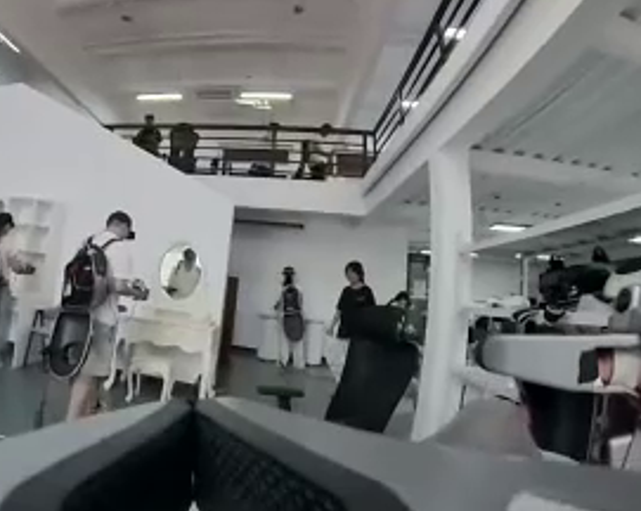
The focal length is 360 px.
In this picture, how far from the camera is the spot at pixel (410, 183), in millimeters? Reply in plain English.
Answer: Looking through the camera, the spot at pixel (410, 183) is about 4002 mm away.
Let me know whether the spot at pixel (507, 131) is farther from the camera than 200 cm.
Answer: Yes.
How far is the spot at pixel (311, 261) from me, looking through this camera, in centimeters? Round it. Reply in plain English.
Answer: In camera coordinates, the spot at pixel (311, 261) has a depth of 611 cm.
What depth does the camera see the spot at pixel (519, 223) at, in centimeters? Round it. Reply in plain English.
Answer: Looking through the camera, the spot at pixel (519, 223) is about 612 cm away.
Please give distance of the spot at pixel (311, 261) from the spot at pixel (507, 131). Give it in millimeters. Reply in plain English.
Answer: The distance from the spot at pixel (311, 261) to the spot at pixel (507, 131) is 3680 mm.
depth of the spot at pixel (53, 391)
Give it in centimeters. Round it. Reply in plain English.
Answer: Measured from the camera, the spot at pixel (53, 391) is 245 cm away.
